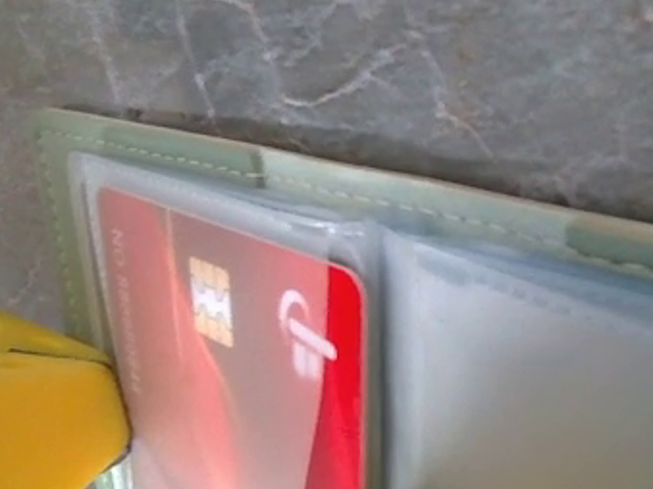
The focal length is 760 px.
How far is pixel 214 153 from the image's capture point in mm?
105

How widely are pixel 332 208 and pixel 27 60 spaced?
7.4cm

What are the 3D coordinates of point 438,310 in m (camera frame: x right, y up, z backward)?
(0.012, -0.007, -0.080)

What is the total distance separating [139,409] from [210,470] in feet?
0.07

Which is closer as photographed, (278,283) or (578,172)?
(578,172)

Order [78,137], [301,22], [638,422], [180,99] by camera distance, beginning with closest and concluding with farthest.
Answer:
[638,422] → [301,22] → [180,99] → [78,137]

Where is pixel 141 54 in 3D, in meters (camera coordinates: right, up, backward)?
(-0.026, 0.027, -0.112)

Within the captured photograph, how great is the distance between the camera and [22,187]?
6.05 inches

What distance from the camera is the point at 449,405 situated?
81 mm

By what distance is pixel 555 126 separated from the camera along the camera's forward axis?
69mm

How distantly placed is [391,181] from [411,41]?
0.59 inches

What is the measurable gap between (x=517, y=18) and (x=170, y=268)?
0.07 meters

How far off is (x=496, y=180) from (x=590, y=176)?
10mm

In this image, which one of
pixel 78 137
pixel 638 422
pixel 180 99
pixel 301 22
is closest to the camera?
pixel 638 422

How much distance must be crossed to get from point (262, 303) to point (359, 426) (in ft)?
0.07

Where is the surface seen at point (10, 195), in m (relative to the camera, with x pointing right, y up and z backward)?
(-0.062, 0.009, -0.159)

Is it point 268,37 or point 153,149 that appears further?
point 153,149

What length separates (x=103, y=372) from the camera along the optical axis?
131 millimetres

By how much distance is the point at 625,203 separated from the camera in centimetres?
6.6

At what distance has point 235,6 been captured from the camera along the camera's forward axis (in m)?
0.10

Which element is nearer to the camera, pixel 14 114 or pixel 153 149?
pixel 153 149

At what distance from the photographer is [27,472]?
0.12 meters

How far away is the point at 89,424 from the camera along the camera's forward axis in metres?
0.13
